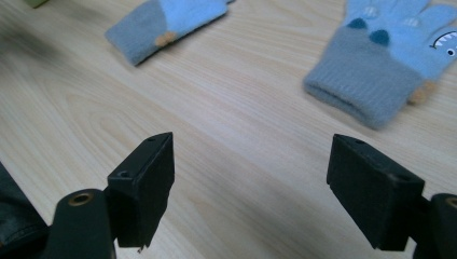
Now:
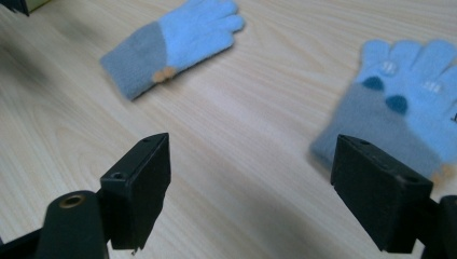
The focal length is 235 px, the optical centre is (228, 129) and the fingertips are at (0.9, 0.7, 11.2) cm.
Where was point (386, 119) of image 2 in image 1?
[371, 52]
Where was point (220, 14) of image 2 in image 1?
out of view
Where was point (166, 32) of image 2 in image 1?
[165, 6]
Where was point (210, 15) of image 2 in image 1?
out of view
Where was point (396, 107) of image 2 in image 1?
[379, 39]
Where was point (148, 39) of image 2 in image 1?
[148, 12]
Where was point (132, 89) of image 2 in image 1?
[136, 53]
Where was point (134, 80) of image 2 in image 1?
[138, 45]
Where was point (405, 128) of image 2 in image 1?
[389, 57]
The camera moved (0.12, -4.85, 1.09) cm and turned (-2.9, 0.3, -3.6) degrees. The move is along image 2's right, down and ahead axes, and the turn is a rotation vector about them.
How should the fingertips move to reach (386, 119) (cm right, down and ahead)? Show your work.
Same point in image 1: (371, 52)
Lens distortion: small
Without the rotation = (371, 52) rotated by (2.9, -0.3, 3.6) degrees = (377, 48)
Disparity in y = 48 - 119 = -71 px
Pixels from centre = 48 - 129 = -81 px
Depth = (focal length * move down - pixels from centre * move ahead) / disparity = (235 * (-4.85) - (-81) * 1.09) / (-71) = (-1139.75 - (-88.29)) / (-71) = -1051.46 / (-71) = 14.8 cm
Right of the camera ~ 10.1 cm
Down from the camera ~ -0.6 cm
From the fingertips = (right, down, depth) - fingertips = (10.1, -0.6, 14.8) - (0.9, 0.7, 11.2) = (9.2, -1.3, 3.6) cm
Between the fingers? no
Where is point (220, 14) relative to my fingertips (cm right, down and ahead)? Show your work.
Same point in image 1: out of view, so can't triangulate
Depth by eye ~ 22.2 cm
Right of the camera = (x - centre x) * depth / focal length = (220 - 228) * 22.2 / 235 = -0.8 cm
Down from the camera = (y - centre y) * depth / focal length = (14 - 129) * 22.2 / 235 = -10.9 cm
From the fingertips = (right, down, depth) - fingertips = (-0.8, -10.9, 22.2) - (0.9, 0.7, 11.2) = (-1.7, -11.6, 11.0) cm
Between the fingers? no
